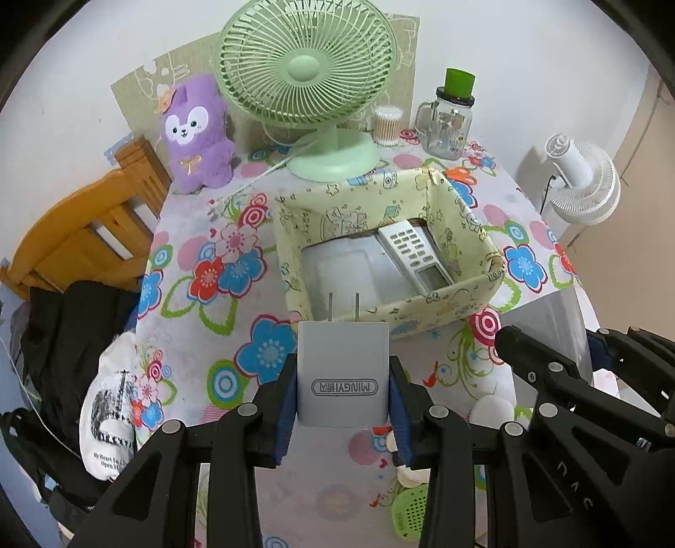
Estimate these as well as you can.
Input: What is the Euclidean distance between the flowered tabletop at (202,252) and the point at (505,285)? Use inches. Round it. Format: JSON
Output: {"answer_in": 17}
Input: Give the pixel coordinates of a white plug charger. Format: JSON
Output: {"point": [343, 371]}
